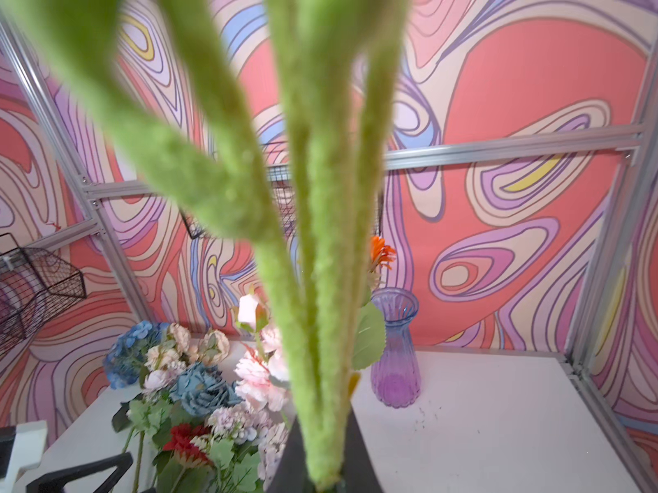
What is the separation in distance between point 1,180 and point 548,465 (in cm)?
118.6

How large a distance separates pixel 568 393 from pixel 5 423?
1.181 meters

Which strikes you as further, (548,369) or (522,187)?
(548,369)

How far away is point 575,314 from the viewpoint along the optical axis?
2.023 feet

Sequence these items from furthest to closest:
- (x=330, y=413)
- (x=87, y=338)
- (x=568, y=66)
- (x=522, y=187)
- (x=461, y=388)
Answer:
(x=87, y=338)
(x=461, y=388)
(x=522, y=187)
(x=568, y=66)
(x=330, y=413)

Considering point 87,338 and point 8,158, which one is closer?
point 8,158

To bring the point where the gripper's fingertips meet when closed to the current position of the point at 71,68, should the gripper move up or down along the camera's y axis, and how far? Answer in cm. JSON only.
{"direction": "up", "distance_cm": 8.2}

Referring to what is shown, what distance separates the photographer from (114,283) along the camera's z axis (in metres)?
0.828

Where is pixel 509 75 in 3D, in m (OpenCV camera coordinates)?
(0.309, -0.274, 0.478)

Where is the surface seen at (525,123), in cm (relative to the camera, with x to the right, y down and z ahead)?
(35.1, -20.6, 49.9)

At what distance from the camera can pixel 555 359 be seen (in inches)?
24.66

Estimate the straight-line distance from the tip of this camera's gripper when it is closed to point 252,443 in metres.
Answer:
0.458

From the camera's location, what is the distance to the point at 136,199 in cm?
74.8

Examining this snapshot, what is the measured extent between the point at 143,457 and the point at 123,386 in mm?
214

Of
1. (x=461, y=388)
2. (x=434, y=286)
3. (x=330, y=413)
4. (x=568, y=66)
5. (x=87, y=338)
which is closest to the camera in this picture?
(x=330, y=413)

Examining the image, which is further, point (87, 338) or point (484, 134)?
point (87, 338)

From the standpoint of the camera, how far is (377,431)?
54.2 centimetres

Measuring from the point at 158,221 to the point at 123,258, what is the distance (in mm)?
194

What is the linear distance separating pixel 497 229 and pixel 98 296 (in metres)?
1.046

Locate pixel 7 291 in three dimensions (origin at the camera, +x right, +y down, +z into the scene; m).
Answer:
(-0.686, 0.091, 0.576)

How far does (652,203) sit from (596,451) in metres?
0.394

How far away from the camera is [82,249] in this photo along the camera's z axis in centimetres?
74.7

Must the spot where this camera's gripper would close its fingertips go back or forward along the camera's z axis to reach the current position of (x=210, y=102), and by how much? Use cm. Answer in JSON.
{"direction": "back", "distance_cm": 3.6}

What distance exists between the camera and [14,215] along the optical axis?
0.611 m

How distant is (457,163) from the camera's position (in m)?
0.552

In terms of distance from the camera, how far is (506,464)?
0.469 m

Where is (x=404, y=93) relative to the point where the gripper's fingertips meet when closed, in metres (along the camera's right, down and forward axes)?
(0.145, -0.321, 0.430)
